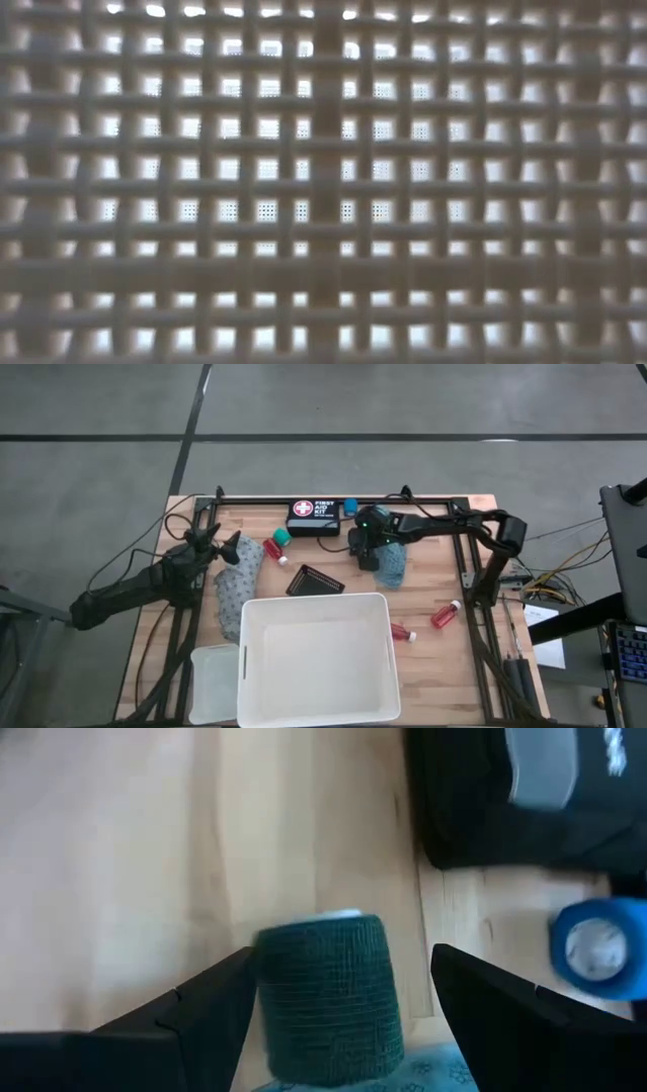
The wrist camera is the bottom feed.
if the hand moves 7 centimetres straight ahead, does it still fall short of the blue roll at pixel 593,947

nope

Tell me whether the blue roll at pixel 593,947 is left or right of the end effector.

The blue roll at pixel 593,947 lies to the gripper's right.

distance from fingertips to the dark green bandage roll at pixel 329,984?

Measured at the fingertips, my distance to the dark green bandage roll at pixel 329,984 is 1.2 centimetres.

